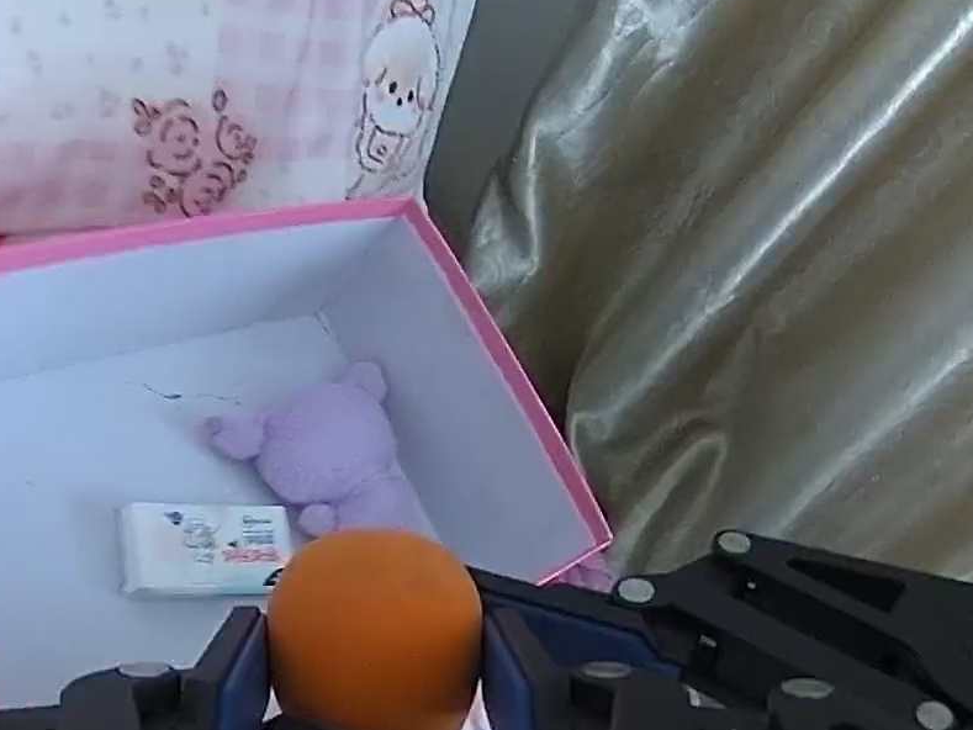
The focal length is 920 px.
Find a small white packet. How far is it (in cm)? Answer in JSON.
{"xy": [202, 549], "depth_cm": 41.4}
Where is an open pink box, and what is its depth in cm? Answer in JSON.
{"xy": [523, 395], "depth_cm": 44.3}
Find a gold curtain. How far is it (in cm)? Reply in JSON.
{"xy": [955, 148], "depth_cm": 59.8}
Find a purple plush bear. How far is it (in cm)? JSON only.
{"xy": [326, 456], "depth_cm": 45.7}
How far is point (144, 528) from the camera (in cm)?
40.5
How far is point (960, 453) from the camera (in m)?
0.62
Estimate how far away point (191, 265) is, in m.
0.42
